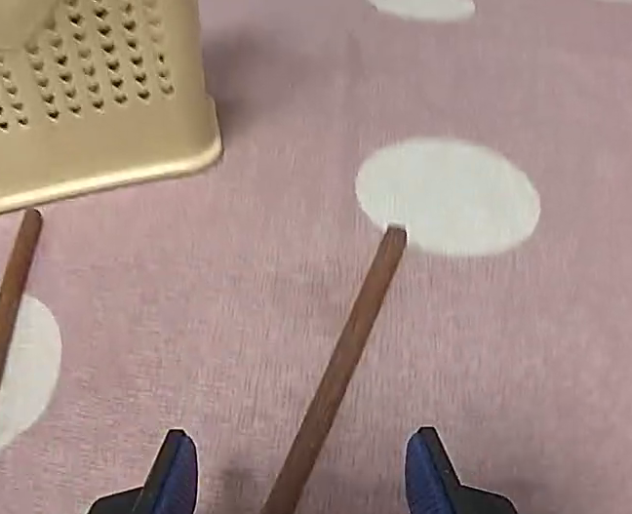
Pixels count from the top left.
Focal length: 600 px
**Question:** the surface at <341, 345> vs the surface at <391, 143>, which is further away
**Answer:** The surface at <391, 143>

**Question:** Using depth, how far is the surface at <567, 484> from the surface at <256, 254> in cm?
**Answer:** About 12.4 cm

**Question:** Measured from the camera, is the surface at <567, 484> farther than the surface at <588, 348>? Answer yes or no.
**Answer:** No

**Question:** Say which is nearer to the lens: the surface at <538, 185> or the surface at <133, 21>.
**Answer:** The surface at <133, 21>

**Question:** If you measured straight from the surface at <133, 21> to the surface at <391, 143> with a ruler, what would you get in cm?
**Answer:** About 11.6 cm

